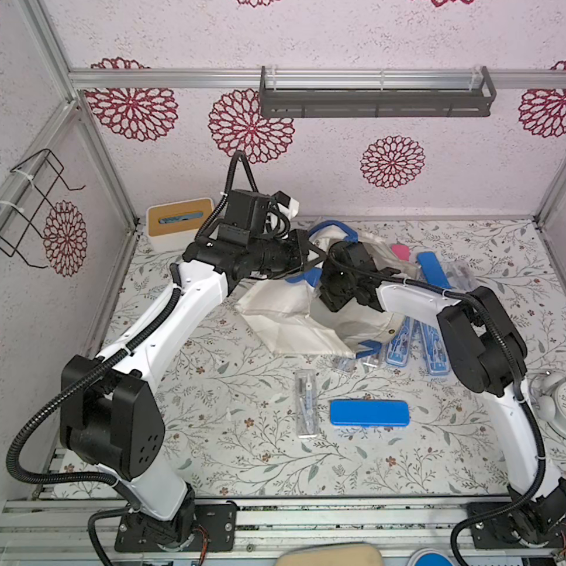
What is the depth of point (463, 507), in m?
0.793
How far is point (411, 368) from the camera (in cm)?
95.4
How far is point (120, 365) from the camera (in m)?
0.460
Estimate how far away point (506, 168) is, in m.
1.167
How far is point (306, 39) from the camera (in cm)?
89.8
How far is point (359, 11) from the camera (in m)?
0.857
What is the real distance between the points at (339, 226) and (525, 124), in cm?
57.5
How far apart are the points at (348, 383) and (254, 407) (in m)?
0.204
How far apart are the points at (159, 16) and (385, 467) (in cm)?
98.0
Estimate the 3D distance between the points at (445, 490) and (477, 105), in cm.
76.5
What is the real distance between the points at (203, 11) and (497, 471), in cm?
105.2
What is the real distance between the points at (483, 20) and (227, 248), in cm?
70.6
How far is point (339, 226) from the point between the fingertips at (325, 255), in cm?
8.1
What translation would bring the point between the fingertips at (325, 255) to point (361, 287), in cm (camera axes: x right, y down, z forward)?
6.9, 6.0, 1.1
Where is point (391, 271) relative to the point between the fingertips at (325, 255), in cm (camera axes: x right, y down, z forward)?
12.4, 3.0, 0.2
